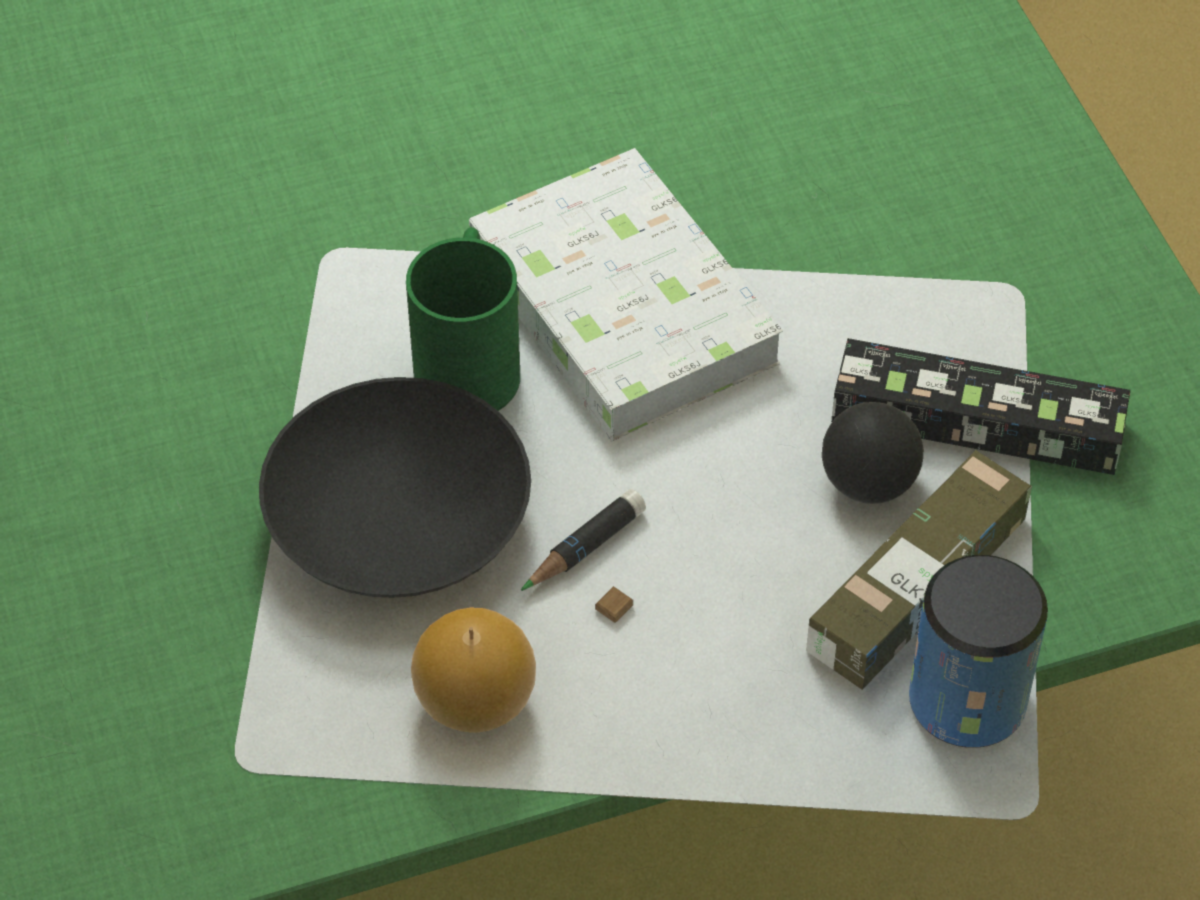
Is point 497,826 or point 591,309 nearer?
point 497,826

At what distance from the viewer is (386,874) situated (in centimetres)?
170.2

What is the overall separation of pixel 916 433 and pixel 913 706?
18.7 centimetres

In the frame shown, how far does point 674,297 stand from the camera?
75.43 inches

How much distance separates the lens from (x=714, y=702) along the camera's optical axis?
5.769 feet

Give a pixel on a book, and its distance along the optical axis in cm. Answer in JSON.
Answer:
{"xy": [629, 294], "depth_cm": 191.7}

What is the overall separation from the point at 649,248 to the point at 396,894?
0.759 metres

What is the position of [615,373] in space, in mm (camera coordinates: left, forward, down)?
(-10, 1875, -51)

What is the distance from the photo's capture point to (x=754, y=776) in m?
1.726

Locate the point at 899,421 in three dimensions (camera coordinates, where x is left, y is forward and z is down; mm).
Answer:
(-194, 1815, -18)

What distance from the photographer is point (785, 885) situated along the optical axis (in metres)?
2.452

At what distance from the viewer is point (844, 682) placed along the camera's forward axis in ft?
5.799

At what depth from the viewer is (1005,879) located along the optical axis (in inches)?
96.67

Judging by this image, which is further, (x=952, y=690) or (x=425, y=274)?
(x=425, y=274)

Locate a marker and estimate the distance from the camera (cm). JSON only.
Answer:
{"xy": [589, 536], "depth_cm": 181.6}

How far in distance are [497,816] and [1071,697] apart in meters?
0.993

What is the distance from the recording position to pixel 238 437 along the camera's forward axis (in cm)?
188.8

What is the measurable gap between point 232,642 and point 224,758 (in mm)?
86
